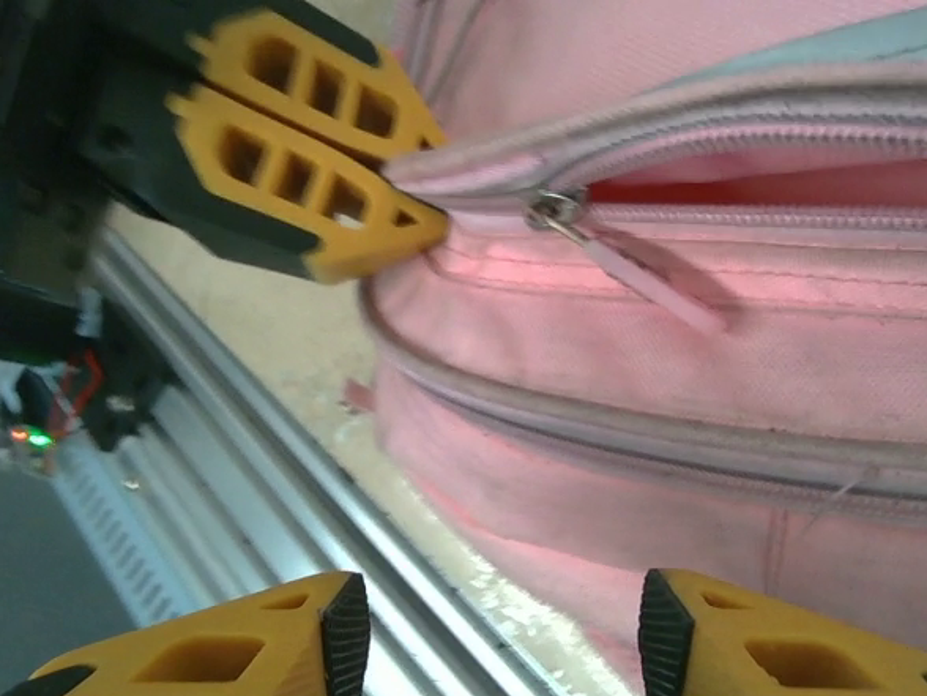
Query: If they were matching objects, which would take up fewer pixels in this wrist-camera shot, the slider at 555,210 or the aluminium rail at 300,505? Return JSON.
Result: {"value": "the aluminium rail"}
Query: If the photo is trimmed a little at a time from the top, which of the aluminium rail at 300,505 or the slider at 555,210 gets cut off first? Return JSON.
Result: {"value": "the slider"}
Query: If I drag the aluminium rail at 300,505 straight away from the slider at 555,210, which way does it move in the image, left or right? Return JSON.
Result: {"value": "left"}
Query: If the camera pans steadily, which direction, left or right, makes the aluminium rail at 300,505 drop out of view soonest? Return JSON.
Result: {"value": "right"}
